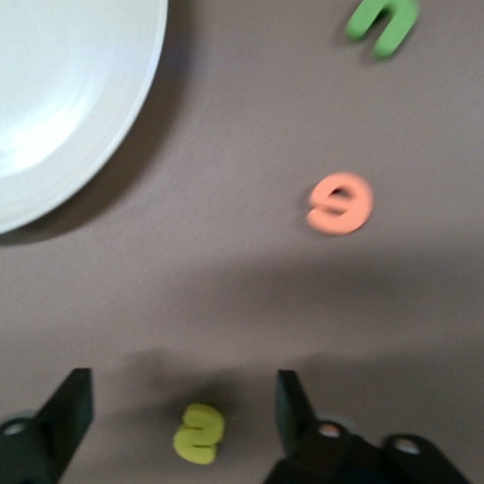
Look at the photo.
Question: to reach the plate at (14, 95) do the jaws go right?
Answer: No

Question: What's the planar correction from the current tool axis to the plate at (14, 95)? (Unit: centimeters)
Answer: Left: 8.7 centimeters / up: 12.9 centimeters

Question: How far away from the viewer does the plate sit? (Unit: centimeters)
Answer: 19.1 centimeters

